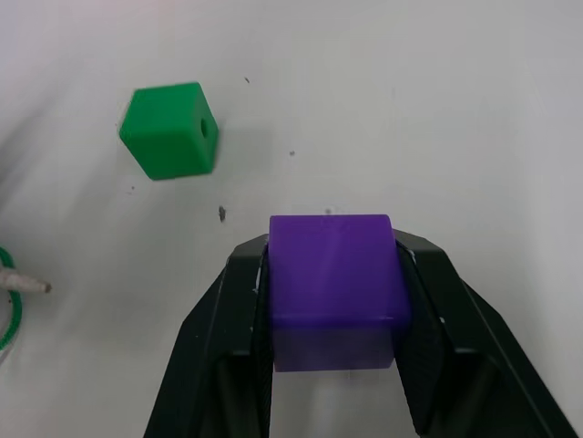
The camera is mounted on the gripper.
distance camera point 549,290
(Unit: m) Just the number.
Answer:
0.108
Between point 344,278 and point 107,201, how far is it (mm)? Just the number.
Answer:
130
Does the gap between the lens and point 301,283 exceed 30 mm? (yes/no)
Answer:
Yes
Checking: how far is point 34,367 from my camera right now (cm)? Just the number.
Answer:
12.1
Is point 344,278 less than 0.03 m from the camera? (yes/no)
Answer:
No
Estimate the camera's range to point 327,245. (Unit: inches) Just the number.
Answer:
3.1
